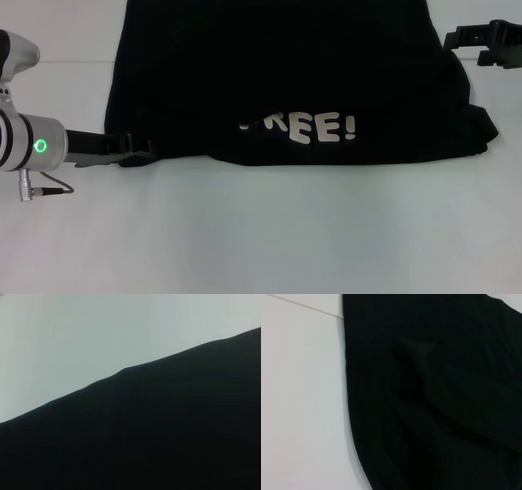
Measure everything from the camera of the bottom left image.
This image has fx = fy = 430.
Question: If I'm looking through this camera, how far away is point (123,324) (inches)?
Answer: It's 24.3 inches away.

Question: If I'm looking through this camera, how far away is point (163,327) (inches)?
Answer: It's 22.1 inches away.

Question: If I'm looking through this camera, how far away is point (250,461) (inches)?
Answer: It's 14.7 inches away.

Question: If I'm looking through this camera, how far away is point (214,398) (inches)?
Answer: It's 17.3 inches away.

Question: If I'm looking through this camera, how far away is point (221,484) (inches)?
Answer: It's 14.6 inches away.

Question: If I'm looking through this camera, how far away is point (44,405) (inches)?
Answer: It's 23.3 inches away.

